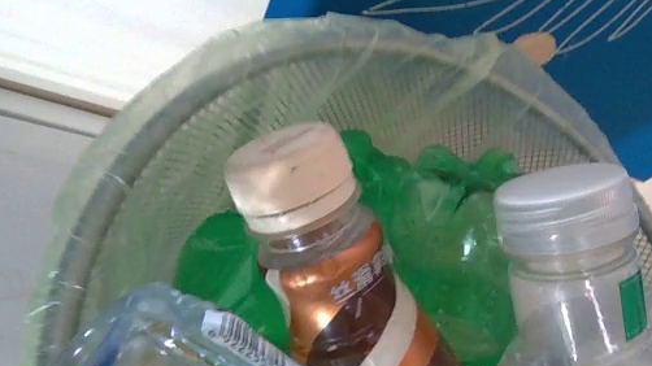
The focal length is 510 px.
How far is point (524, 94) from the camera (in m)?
0.241
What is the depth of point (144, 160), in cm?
15.0
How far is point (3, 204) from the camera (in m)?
0.376
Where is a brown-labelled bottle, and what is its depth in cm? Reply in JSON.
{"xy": [363, 335], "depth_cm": 14.4}
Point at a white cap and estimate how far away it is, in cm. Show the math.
Location: (291, 177)
Opposite edges: (232, 199), (348, 157)
Span in pixels = sqrt((348 - 232)**2 + (199 - 157)**2) = 123 px
True span ~ 3.3 cm
Depth = focal length * true span / span in pixels = 510 * 3.3 / 123 = 13.7 cm
